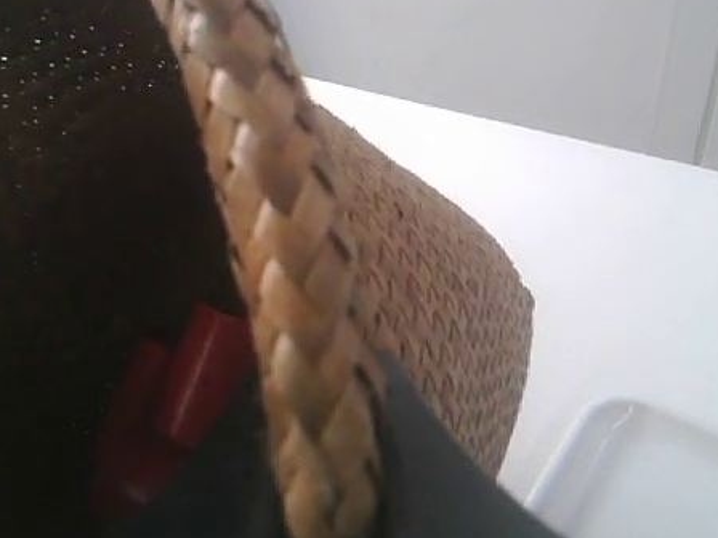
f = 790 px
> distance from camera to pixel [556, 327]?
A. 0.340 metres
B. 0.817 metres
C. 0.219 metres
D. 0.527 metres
D
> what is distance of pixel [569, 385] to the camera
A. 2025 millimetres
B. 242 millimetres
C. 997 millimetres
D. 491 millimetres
D
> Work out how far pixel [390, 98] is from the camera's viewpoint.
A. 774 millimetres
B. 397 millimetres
A
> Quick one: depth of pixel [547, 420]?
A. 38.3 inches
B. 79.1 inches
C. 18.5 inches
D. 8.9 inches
C
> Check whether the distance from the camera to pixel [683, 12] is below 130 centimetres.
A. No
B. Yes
B
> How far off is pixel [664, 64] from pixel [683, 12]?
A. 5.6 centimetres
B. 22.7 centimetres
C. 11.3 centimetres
A
